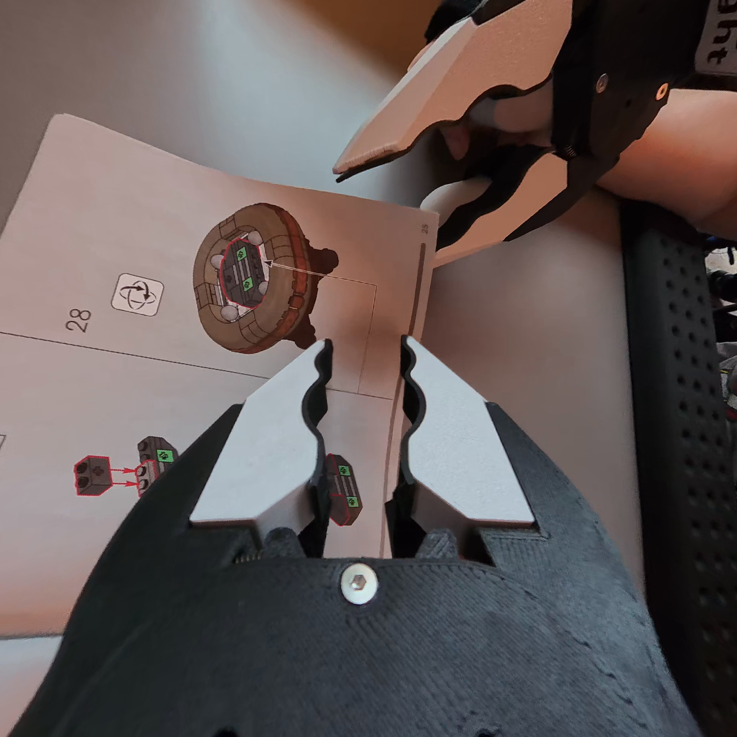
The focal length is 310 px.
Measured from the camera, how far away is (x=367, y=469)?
0.16 meters

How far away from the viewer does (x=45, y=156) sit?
0.412ft

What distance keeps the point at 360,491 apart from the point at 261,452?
8.8 cm

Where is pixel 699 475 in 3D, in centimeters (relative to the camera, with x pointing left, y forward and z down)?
(-25.4, 23.7, 8.2)

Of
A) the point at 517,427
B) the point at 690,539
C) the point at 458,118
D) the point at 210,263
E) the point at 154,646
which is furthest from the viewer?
the point at 690,539

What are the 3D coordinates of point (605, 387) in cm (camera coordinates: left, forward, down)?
(-18.6, 24.3, 1.5)

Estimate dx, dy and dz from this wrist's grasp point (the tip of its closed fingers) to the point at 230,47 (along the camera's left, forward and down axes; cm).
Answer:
(7.3, 1.3, -15.8)

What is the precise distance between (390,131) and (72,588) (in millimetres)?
195

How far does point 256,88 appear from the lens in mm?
168

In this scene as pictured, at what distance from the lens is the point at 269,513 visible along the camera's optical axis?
0.07 metres

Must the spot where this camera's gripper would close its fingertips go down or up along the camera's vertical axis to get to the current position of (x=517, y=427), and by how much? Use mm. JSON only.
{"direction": "down", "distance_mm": 31}

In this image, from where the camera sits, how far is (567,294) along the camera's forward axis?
0.24 metres

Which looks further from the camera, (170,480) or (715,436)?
(715,436)

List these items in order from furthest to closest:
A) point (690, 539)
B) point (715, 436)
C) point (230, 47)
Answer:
point (715, 436)
point (690, 539)
point (230, 47)

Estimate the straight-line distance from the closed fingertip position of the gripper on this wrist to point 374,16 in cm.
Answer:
23.3

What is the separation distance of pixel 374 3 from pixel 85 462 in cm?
32.2

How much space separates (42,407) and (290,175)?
0.15m

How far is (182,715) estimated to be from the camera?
3.8cm

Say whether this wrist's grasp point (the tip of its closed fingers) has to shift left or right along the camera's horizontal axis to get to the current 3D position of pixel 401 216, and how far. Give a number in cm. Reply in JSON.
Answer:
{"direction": "right", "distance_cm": 2.1}

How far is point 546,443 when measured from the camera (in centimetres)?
20.9

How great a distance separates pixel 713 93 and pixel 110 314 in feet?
1.40

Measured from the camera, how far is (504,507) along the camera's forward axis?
2.57 inches

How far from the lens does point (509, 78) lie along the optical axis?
116 mm

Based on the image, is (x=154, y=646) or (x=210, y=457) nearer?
(x=154, y=646)

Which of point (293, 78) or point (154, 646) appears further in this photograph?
point (293, 78)

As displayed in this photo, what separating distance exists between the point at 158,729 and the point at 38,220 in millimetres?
168

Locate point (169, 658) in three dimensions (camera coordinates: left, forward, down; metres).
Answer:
(0.027, 0.043, 0.040)
